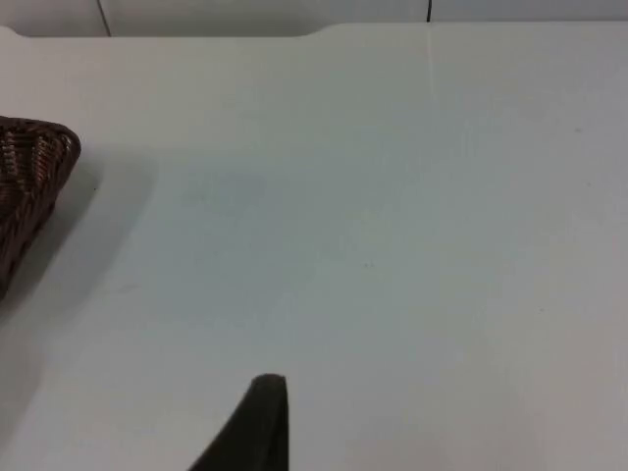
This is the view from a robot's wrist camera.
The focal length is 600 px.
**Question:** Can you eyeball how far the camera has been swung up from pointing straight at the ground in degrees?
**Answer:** Approx. 42 degrees.

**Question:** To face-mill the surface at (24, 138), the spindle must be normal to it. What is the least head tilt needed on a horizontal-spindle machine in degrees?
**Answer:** Approx. 18 degrees.

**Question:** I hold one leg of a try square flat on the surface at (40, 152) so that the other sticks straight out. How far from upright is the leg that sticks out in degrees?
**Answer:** Approx. 61 degrees.

